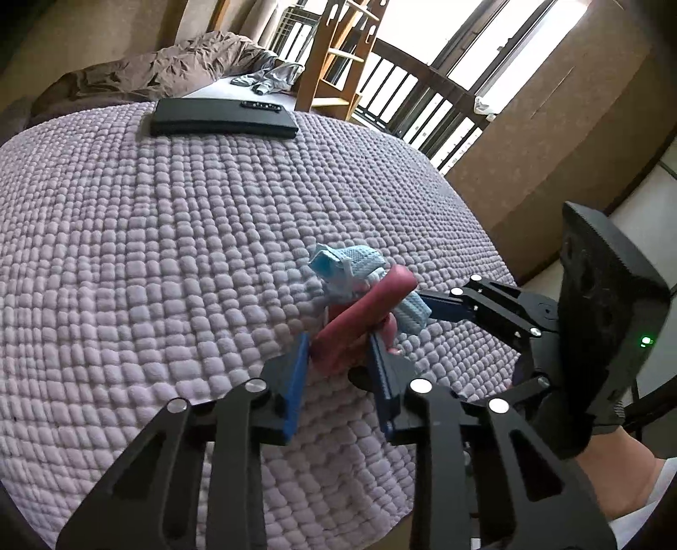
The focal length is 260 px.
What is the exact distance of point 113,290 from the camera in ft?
0.31

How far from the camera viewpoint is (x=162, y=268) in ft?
0.37

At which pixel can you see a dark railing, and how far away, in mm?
(423, 114), 1495 mm

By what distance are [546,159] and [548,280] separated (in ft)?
1.56

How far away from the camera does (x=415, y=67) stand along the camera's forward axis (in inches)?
54.11

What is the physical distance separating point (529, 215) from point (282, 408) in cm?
113.6

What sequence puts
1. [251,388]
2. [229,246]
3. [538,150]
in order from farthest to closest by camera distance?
[538,150] → [229,246] → [251,388]

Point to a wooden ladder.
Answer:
[334, 55]

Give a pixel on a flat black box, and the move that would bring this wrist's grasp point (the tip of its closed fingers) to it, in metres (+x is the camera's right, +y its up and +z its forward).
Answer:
(224, 121), offset (-0.099, 0.173, 0.057)

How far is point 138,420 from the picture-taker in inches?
2.86

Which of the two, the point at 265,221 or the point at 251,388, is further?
the point at 265,221

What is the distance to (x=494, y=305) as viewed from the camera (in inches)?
5.26

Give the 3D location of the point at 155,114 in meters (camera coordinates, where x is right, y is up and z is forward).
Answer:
(-0.160, 0.144, 0.156)

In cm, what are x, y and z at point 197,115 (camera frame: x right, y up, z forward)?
(-12.4, 14.4, 17.7)

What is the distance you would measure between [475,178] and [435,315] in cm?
113.5

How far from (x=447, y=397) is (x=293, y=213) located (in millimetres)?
151

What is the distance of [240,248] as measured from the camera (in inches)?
5.66

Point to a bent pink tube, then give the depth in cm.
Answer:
(364, 305), 11.4 cm

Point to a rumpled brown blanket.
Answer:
(169,68)

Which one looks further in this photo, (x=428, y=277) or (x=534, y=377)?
(x=428, y=277)

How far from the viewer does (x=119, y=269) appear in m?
0.10

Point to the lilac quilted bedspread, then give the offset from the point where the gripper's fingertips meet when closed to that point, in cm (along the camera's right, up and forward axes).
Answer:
(148, 254), offset (-10.0, 4.7, -1.7)

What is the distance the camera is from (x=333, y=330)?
11.6cm
